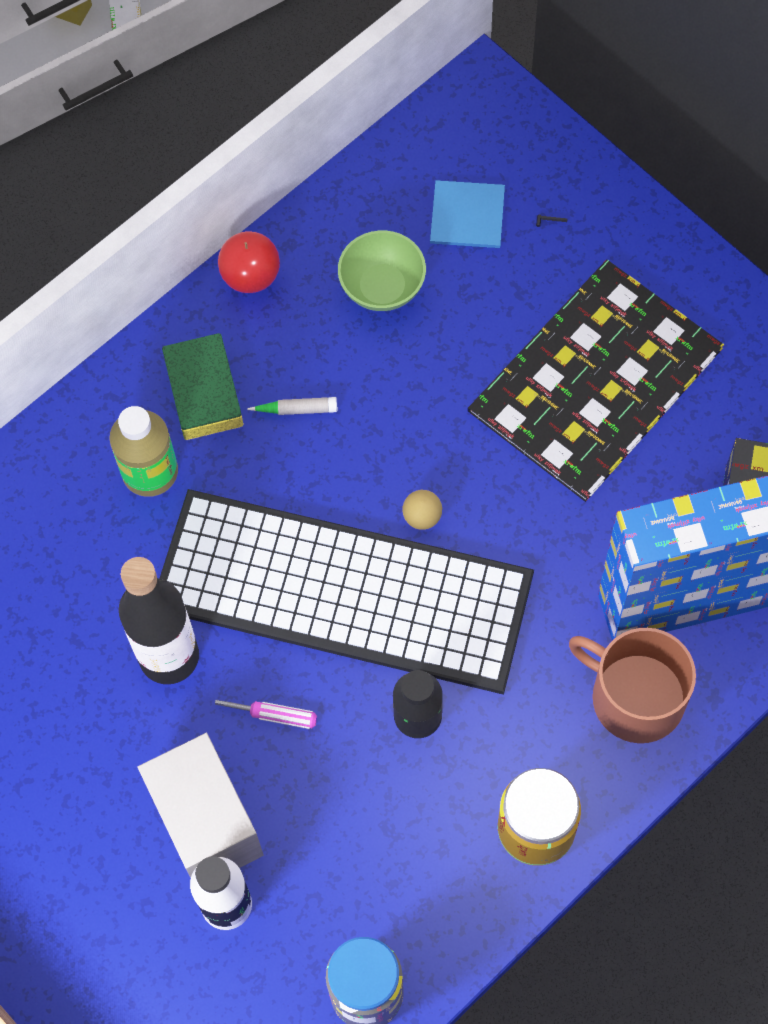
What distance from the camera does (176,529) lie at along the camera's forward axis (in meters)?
2.02

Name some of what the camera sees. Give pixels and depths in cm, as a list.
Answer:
- marker (299, 406): 207.0 cm
- screwdriver (276, 713): 194.6 cm

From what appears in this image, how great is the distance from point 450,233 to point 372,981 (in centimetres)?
81.5

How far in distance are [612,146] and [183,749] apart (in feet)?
2.71

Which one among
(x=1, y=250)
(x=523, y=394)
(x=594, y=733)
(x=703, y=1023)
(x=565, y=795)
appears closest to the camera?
(x=565, y=795)

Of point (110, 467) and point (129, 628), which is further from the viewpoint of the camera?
point (110, 467)

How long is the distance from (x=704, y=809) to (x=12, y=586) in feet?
3.39

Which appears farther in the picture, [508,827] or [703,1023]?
[703,1023]

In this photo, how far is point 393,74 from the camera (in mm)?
2165

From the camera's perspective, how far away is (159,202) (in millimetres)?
2019

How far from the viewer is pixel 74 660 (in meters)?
1.99

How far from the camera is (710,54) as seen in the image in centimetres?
213.9

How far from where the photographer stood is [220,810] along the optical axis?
183.2cm

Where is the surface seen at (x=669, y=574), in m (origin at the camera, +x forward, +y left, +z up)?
(1.824, -0.257, -0.056)

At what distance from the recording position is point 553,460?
6.717 ft

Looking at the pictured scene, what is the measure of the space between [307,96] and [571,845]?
0.80m

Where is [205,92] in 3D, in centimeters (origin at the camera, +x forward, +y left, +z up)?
(304.2, 26.8, 63.1)

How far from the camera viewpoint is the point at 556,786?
1.83m
